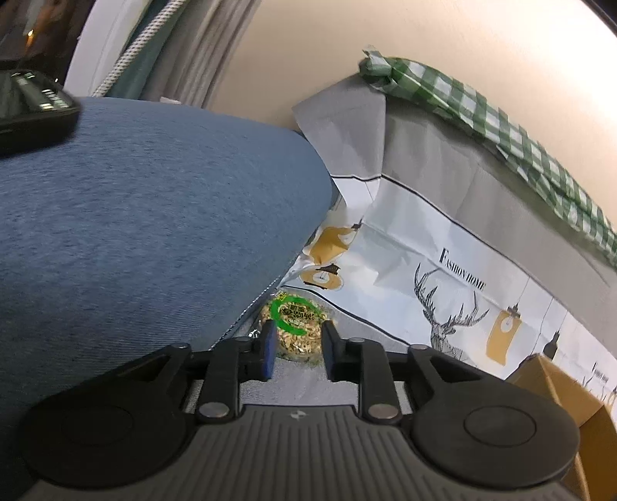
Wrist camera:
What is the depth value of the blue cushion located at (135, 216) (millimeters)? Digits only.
92
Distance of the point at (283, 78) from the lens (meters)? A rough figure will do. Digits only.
0.65
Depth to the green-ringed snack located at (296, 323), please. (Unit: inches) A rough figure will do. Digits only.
11
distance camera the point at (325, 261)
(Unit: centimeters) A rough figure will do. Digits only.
46
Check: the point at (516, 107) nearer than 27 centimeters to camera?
no
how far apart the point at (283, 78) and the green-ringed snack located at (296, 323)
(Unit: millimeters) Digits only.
649
